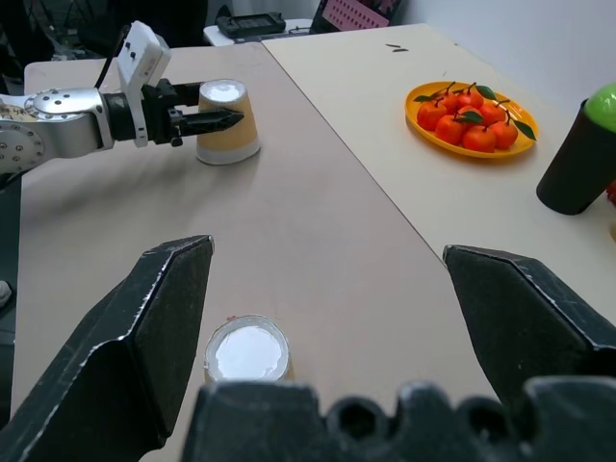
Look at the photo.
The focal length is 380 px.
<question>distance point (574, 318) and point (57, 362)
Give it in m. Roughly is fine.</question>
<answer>Looks like 0.08 m.</answer>
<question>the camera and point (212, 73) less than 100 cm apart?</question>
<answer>yes</answer>
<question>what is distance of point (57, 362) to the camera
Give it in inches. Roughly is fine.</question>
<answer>It's about 2 in away.</answer>
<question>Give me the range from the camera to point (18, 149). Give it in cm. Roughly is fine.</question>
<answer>Approximately 34 cm.</answer>
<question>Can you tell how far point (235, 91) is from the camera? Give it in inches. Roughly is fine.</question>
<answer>That's 17 in.</answer>
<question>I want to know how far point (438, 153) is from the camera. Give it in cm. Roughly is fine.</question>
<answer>Depth: 53 cm.</answer>
